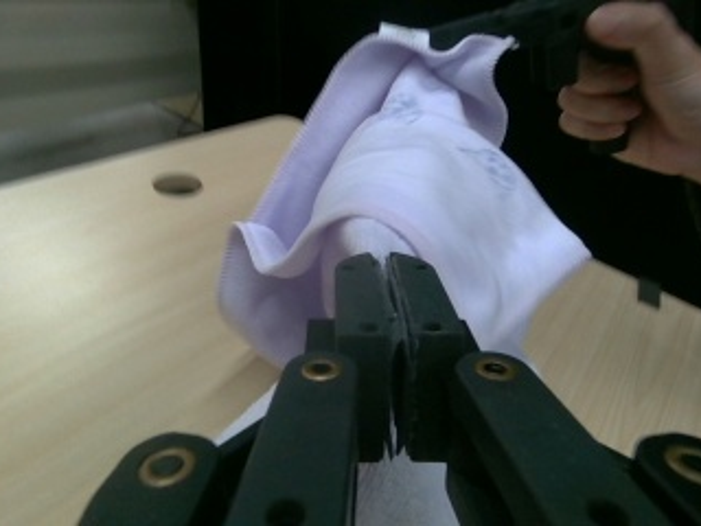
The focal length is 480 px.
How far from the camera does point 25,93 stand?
4.412 feet

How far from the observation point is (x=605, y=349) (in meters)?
0.40

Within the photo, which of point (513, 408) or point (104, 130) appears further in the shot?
point (104, 130)

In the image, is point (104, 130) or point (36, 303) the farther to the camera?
point (104, 130)

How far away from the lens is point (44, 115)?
1.42 metres

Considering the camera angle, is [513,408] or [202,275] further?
[202,275]

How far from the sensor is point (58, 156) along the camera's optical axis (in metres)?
1.75

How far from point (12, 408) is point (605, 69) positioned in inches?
15.52

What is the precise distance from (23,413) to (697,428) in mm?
448

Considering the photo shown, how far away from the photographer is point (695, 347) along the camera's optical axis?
1.403ft

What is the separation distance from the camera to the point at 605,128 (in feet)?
1.00

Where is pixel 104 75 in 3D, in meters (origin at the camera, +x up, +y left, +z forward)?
(0.612, 0.805, 1.519)

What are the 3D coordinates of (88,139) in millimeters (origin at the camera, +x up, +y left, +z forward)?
(505, 1067, 1896)

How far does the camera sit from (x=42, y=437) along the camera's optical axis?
25.3 centimetres

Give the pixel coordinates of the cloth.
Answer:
(397, 198)

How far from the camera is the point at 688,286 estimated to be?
1005mm

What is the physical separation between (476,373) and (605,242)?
113.6cm

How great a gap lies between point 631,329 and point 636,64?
9.84 inches
